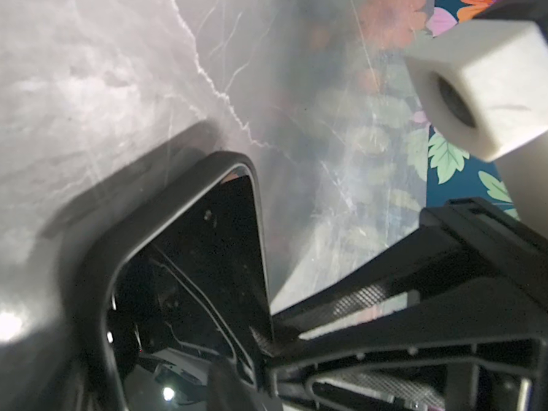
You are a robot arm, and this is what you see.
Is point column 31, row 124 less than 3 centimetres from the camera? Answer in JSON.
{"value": false}
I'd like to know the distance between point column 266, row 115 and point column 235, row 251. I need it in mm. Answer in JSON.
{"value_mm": 60}
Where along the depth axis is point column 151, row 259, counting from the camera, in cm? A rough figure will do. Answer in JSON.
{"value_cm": 11}
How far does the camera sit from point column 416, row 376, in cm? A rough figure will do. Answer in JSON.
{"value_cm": 15}
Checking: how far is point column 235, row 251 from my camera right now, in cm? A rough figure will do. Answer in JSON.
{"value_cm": 14}
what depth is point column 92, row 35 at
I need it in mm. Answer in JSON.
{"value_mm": 83}
